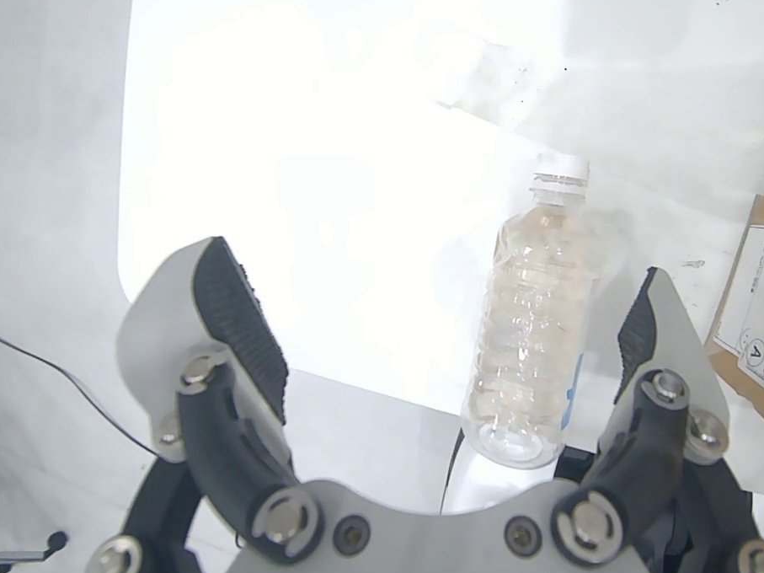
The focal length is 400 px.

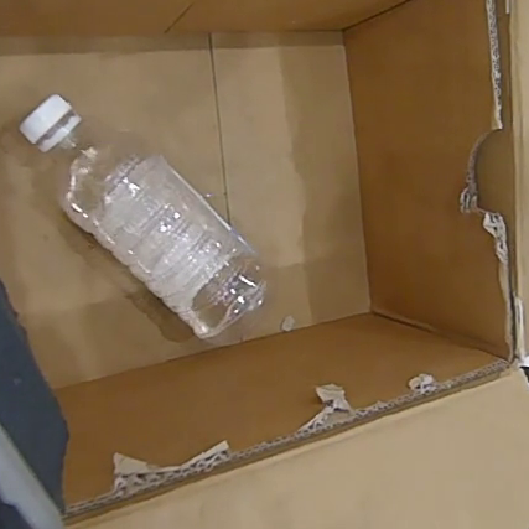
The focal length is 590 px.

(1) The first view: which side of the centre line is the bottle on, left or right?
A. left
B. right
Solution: B.
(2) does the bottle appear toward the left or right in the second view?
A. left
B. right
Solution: A.
